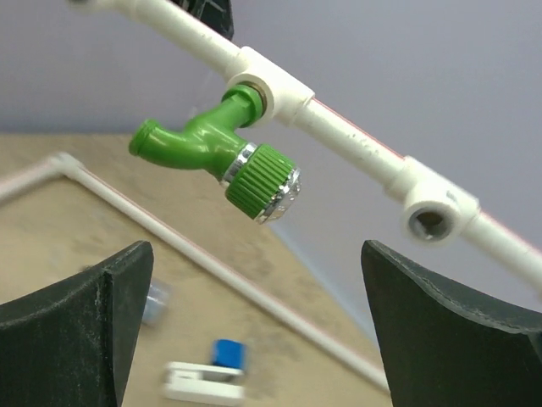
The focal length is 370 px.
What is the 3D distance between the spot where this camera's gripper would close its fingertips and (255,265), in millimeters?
571

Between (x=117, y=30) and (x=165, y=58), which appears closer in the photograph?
(x=117, y=30)

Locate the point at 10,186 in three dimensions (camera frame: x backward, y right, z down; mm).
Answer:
(-528, -385, -26)

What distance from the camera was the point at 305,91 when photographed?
10.70 inches

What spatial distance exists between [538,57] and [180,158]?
0.56 metres

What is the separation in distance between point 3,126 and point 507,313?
812 millimetres

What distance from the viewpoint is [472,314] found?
3.01 inches

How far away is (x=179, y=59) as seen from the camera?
2.701 ft

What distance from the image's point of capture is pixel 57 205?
0.58 m

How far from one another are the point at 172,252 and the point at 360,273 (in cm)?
36.8

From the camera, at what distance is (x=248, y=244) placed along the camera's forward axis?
29.46 inches

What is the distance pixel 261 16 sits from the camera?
2.600 feet

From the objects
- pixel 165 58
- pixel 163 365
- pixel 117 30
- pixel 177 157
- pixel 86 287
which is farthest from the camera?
pixel 165 58

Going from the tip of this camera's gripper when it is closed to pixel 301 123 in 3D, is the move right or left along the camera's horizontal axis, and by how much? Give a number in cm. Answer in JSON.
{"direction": "right", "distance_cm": 2.8}

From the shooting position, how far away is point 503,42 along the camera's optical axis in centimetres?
53.6

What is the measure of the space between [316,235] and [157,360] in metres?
0.42

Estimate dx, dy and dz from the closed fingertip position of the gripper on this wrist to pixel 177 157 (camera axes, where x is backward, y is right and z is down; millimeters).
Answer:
(-35, -41, -41)

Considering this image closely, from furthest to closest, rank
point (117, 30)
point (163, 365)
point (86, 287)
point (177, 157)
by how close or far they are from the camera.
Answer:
point (117, 30) → point (163, 365) → point (177, 157) → point (86, 287)

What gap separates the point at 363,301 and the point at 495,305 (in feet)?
2.27

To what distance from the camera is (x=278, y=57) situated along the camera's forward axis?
0.78 metres

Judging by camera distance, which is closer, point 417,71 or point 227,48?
point 227,48

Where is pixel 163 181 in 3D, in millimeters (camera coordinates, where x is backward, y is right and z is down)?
(-759, -223, -45)

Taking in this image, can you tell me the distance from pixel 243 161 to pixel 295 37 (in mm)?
639

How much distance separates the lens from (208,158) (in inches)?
7.69

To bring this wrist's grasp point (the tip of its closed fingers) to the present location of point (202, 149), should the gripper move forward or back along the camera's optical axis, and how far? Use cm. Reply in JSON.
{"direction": "forward", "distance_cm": 4.3}

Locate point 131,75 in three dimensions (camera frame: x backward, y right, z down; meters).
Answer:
(-0.770, -0.295, -0.269)

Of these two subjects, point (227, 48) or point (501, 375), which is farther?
point (227, 48)
